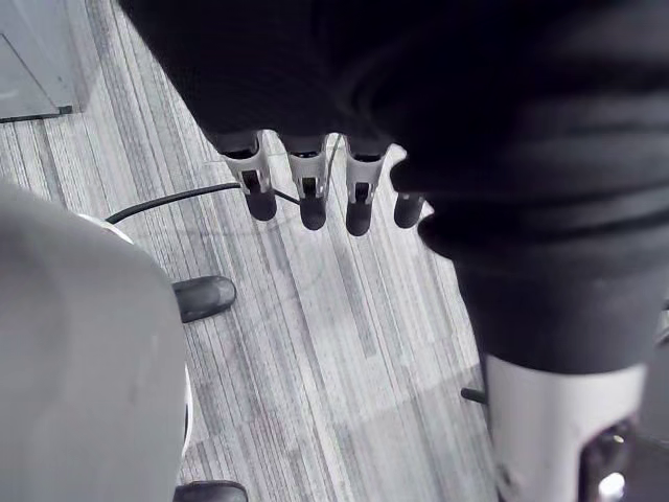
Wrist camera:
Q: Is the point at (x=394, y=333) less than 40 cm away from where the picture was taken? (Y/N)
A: N
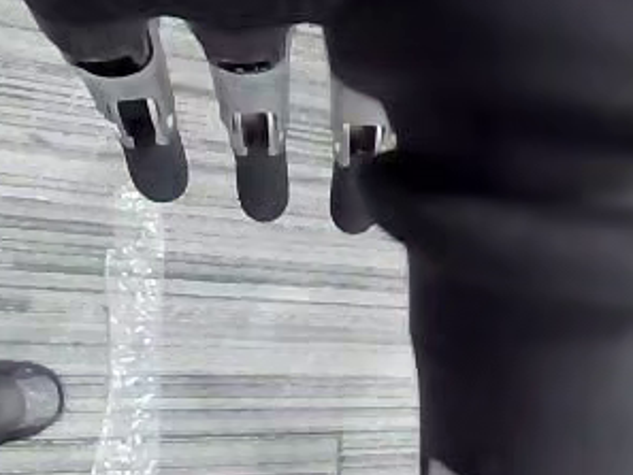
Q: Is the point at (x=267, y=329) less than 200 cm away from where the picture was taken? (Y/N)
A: Y
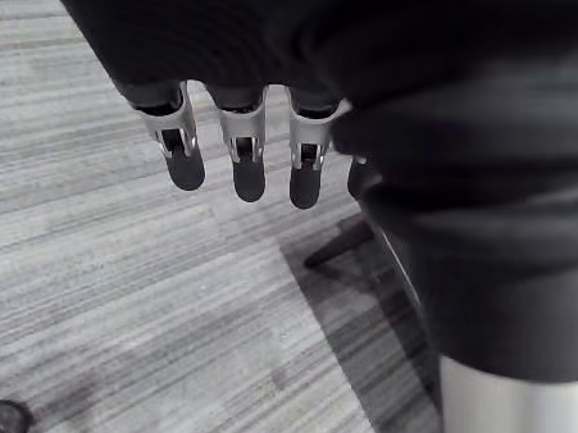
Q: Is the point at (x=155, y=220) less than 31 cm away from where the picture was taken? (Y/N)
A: N
